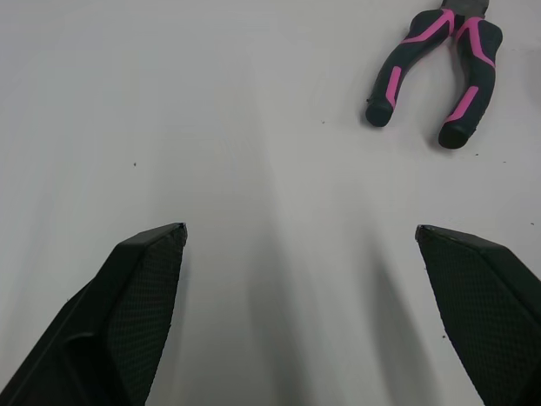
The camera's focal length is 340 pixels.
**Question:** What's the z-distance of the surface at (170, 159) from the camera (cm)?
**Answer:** Approx. 14.7 cm

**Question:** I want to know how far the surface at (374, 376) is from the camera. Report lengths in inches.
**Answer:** Approx. 4.0 in

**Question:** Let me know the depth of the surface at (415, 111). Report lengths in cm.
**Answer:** Approx. 16.6 cm

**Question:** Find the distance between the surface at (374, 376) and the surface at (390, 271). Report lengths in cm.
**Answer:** Approx. 3.6 cm

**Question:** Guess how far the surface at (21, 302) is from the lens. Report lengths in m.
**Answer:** Approx. 0.113 m

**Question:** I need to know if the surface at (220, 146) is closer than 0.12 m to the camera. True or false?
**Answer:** False

